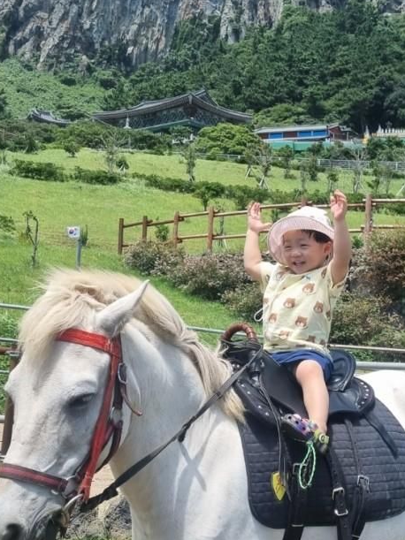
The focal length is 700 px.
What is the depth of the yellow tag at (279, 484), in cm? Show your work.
Edges: (275, 471), (282, 499)
Real size: about 8.8 cm
Size in the image = sqrt((282 - 275)^2 + (499 - 471)^2) = 29 px
Depth = focal length * real size / size in the image = 700 * 8.8 / 29 = 212.4 cm
